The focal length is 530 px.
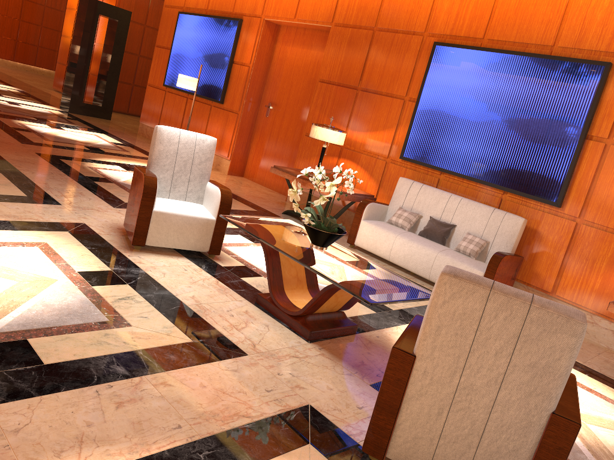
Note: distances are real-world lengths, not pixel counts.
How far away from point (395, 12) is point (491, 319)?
18.6 ft

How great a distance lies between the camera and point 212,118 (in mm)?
9414

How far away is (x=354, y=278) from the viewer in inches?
129

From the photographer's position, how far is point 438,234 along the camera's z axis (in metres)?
5.76

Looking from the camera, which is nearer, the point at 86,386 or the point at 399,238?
the point at 86,386

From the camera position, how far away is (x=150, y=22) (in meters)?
14.3

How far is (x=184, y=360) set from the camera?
276cm

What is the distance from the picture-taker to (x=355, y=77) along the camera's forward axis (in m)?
7.24

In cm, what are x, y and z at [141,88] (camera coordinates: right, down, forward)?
(-458, -333, 1474)

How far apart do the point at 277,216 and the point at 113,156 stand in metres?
2.87

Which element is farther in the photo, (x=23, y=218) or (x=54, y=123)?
(x=54, y=123)

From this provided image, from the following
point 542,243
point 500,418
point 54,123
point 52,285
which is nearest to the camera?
point 500,418

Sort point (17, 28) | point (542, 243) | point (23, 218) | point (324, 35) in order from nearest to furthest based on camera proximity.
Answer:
point (23, 218) → point (542, 243) → point (324, 35) → point (17, 28)

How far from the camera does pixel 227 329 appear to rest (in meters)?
3.26

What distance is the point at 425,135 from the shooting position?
20.9ft

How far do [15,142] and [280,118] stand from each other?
3.88 m

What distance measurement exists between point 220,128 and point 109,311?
6493 millimetres

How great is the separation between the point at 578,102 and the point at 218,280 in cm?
389

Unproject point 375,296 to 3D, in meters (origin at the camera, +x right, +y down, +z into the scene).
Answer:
(0.39, 0.50, 3.05)

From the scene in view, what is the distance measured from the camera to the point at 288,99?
8.66m

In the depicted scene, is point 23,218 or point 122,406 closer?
point 122,406

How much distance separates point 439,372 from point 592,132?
403 centimetres

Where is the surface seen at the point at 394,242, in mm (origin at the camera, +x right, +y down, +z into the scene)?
(956, 365, 5785)
